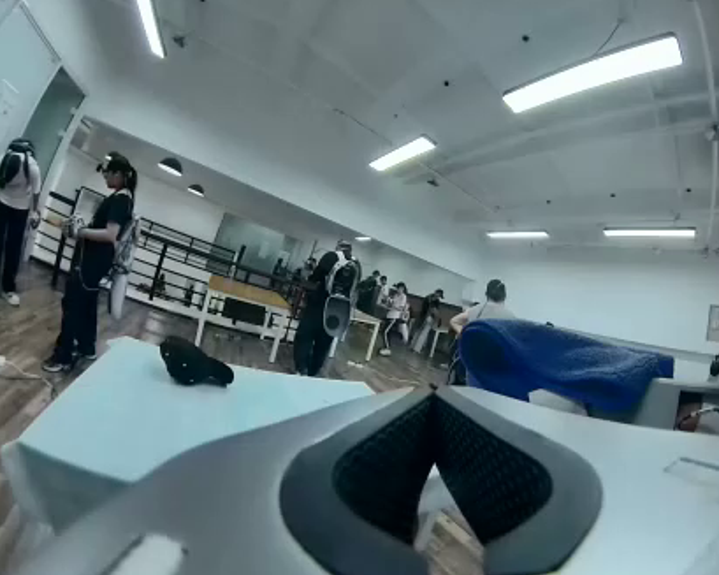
Operator: Are the camera and the spot at x=449, y=60 less than 5m apart? (Y/N)
Robot: Y
Operator: Which one's further back, the spot at x=208, y=405 or the spot at x=442, y=36? Tell me briefly.
Robot: My answer is the spot at x=442, y=36.
Operator: Camera-to-spot at x=450, y=39 range? Tell me briefly.
Robot: Approximately 1.78m.
Operator: What depth would a depth sensor at the camera report for the spot at x=440, y=118? Tell me briefly.
Robot: 2.88m from the camera.
Operator: What's the depth to the spot at x=361, y=108? Tell me briefly.
Robot: Depth: 3.28m.
Operator: I want to know how far the spot at x=600, y=199 is from the camera. Tell me briefly.
Robot: The depth is 2.67m.
